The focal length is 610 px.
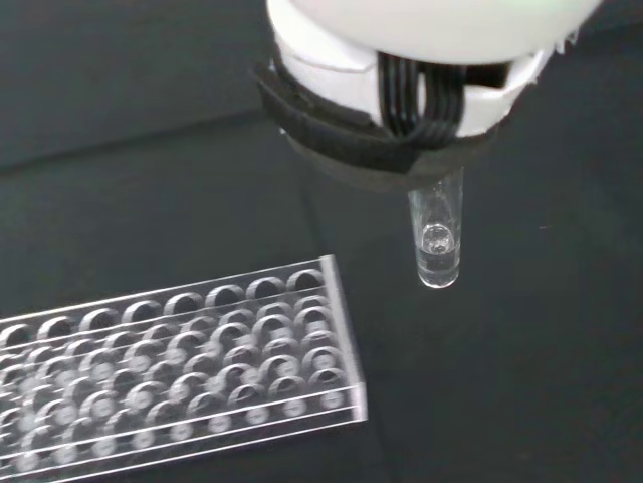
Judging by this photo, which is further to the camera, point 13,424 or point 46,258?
point 46,258

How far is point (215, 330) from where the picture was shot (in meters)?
0.421

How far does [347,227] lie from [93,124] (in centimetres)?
24.3

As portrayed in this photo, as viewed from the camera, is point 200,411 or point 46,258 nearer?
point 200,411

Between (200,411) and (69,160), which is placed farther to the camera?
(69,160)

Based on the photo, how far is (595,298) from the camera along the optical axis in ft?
1.367

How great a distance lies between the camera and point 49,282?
0.453 meters

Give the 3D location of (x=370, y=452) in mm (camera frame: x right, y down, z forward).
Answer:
(28, 128, 376)

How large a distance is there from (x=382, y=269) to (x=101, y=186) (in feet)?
0.772

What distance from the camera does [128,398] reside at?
1.316 feet

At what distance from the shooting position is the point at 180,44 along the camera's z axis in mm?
573

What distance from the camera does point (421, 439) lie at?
1.238 feet

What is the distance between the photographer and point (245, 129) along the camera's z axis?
1.691 ft

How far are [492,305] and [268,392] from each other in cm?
16.2

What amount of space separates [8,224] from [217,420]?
0.776 ft

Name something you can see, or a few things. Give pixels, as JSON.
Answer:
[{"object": "test tube", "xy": [439, 242]}]

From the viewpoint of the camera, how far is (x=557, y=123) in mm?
496

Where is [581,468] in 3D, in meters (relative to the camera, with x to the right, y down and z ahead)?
(0.150, 0.132, 0.363)
